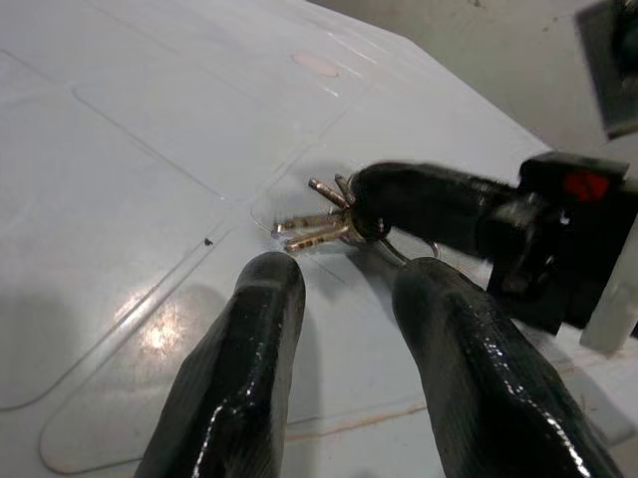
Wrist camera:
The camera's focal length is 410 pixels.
[request] Let me know the depth of the point at [19, 42]. Measure in m. Digits only.
[reply] 0.220
[request] Which is closer: the point at [163, 158], the point at [602, 332]?
[reply] point at [602, 332]
[request] Looking at this photo, what's the depth of the point at [482, 227]? Measure in m. Digits only.
[reply] 0.145
[request] Is the point at [146, 280] more in the foreground than the point at [127, 368]? Write 1 for yes and 0 for no.
[reply] 0
[request] what depth is the point at [415, 104] at
Measure in m. Digits only.
[reply] 0.448
[request] Compute the norm of the vector from the point at [415, 104] to the point at [19, 42]. Measure in m. Digits only.
[reply] 0.353
